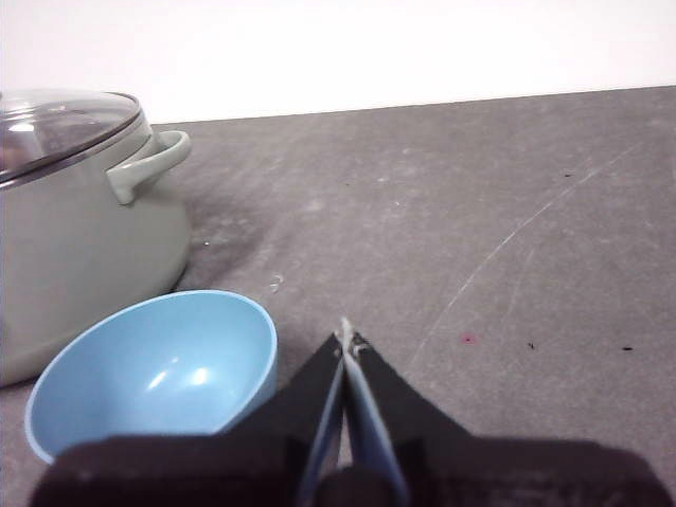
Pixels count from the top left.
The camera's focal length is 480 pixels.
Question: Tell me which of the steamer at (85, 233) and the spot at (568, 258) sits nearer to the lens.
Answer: The steamer at (85, 233), by the look of it.

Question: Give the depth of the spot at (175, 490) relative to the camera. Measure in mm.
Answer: The spot at (175, 490) sits about 53 millimetres away.

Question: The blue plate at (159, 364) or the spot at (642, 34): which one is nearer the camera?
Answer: The blue plate at (159, 364).

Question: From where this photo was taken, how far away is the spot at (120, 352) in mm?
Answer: The camera is 278 millimetres from the spot at (120, 352).

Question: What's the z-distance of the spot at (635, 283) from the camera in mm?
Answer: Looks like 324 millimetres.

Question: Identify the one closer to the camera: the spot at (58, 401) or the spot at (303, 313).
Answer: The spot at (58, 401) is in front.

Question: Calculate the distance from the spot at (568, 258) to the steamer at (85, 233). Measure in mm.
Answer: Around 333 millimetres, point to point.

